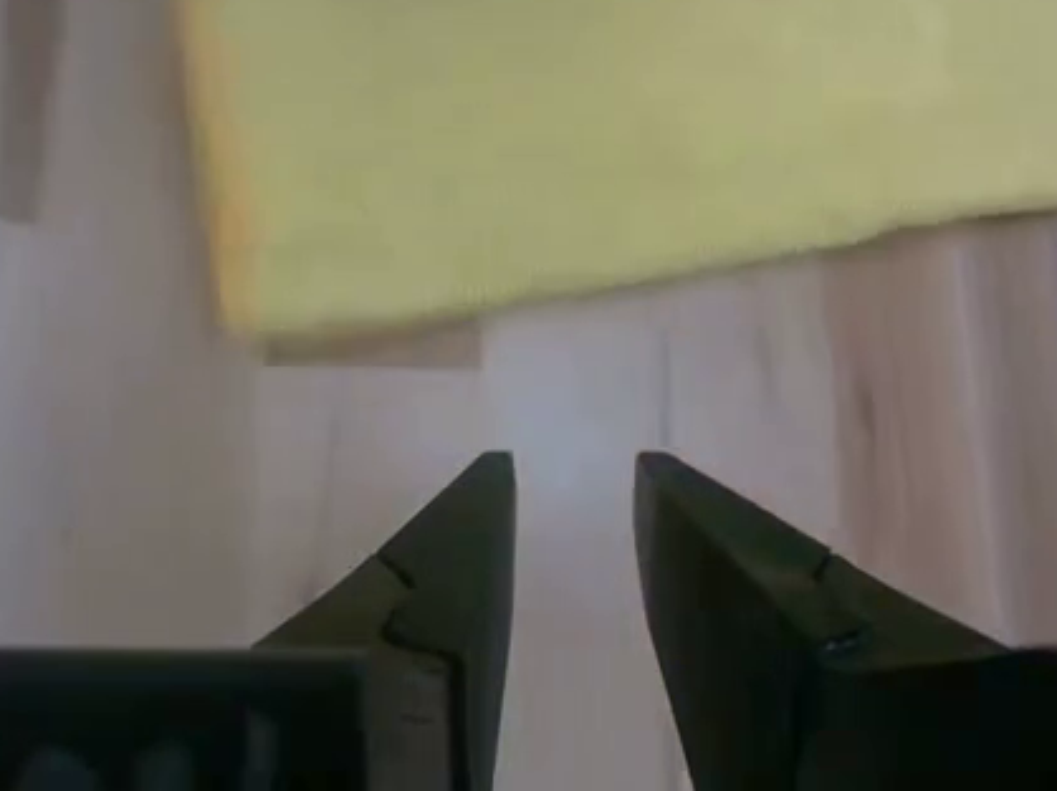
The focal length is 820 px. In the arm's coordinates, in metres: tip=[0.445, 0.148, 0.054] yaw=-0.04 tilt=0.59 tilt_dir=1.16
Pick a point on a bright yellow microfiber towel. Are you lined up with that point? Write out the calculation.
Bright yellow microfiber towel: pixel (557, 87)
Where the gripper would land: (469, 484)
Error right in the image ≈ 0.020 m
Error up in the image ≈ 0.094 m
Image right, in the arm's axes = (cos(yaw), sin(yaw)) = (cos(-0.04), sin(-0.04)) = (0.999, -0.040)
Image up, in the arm's axes = (-sin(yaw), cos(yaw)) = (0.040, 0.999)
Move = error right * image right + error up * image up = 0.020 * (0.999, -0.040) + 0.094 * (0.040, 0.999) = (0.024, 0.093) m
Goal = tip + move = (0.445, 0.148) + (0.024, 0.093) = (0.469, 0.241) m
Length of the move = sqrt(0.024^2 + 0.093^2) = 0.096 m
Lined up (within 0.02 m)? 0.096 >= 0.02, so no
